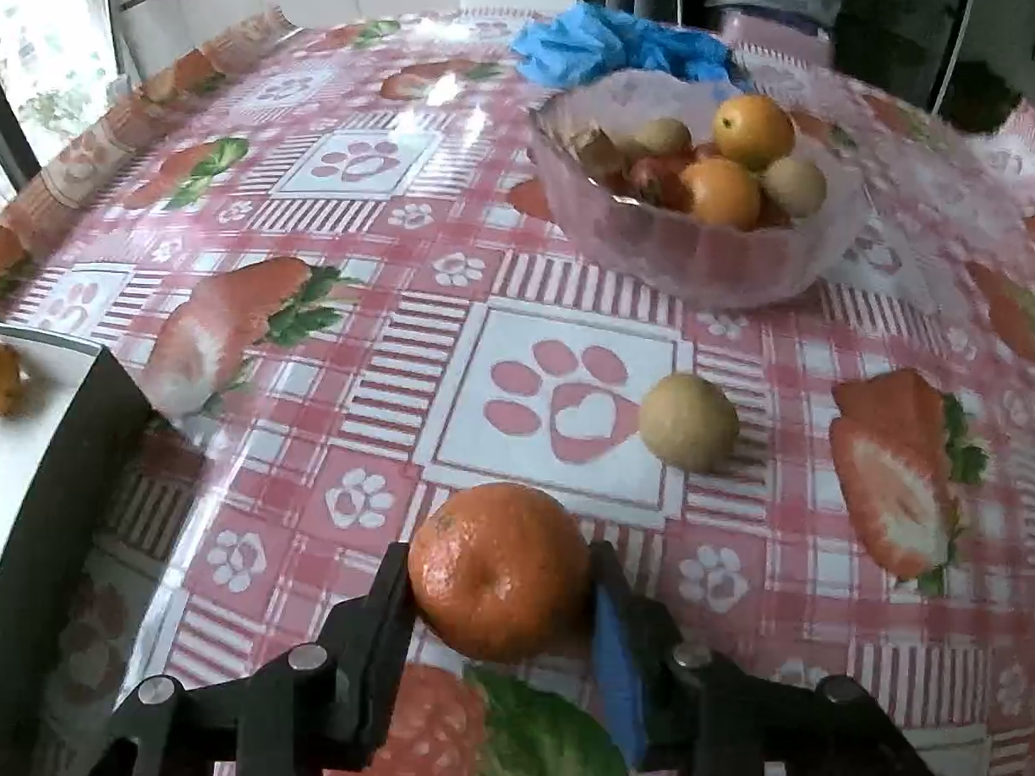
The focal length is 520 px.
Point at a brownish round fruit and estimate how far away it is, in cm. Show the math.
Location: (498, 565)
Edge pixels: (437, 632), (564, 509)
Span in pixels = sqrt((564 - 437)^2 + (632 - 509)^2) = 177 px
Physical span ≈ 3.6 cm
Distance = focal length * physical span / span in pixels = 520 * 3.6 / 177 = 10.6 cm
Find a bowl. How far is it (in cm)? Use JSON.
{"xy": [704, 264], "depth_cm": 14.1}
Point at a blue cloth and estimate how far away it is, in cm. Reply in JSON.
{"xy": [587, 42], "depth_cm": 26.8}
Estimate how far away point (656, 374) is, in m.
0.16
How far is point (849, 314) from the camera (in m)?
0.17
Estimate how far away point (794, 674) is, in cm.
10.7
